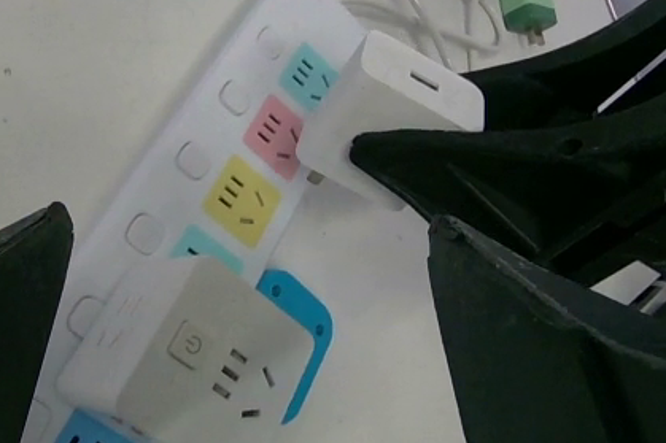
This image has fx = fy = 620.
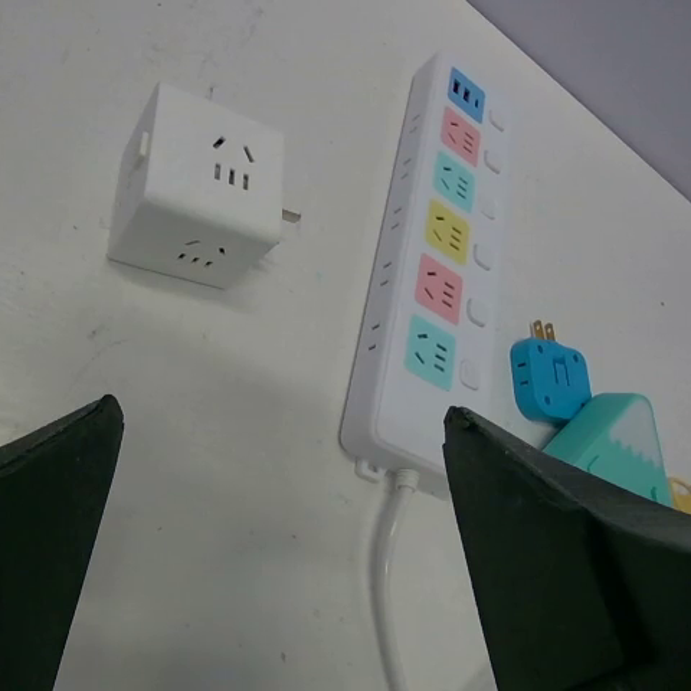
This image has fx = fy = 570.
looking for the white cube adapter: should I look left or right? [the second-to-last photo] left
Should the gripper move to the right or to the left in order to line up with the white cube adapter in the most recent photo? left
